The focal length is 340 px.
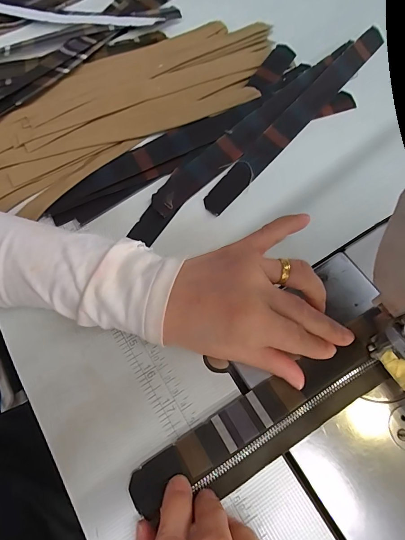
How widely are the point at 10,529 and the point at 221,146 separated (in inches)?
12.87

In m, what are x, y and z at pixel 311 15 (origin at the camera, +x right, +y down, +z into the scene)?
(0.117, -0.272, 0.364)

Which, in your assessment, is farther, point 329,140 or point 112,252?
point 329,140

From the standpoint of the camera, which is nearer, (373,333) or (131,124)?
(373,333)

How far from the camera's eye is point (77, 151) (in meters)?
0.296

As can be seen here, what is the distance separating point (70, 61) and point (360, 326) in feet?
1.154

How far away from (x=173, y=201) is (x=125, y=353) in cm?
12.0

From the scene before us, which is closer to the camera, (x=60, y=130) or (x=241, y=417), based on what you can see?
(x=241, y=417)

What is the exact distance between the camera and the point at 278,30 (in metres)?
0.356

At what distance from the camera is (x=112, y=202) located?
0.278 metres

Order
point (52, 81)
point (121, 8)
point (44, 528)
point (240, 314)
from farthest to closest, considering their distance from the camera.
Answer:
1. point (121, 8)
2. point (52, 81)
3. point (44, 528)
4. point (240, 314)

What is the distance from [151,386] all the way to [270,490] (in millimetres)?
94

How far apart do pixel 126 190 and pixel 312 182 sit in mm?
155

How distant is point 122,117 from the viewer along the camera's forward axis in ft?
1.005

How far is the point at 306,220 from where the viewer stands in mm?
215

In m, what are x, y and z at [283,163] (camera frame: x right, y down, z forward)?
(0.068, -0.090, 0.289)

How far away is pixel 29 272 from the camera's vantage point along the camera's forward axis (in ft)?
0.674

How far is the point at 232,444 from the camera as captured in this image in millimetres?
206

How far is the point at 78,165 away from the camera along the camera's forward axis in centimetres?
29.1

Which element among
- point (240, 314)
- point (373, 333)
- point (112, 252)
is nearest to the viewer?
point (240, 314)

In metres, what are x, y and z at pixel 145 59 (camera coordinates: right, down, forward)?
(-0.057, -0.209, 0.338)

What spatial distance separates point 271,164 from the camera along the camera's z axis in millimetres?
288

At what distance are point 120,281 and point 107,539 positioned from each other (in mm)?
146
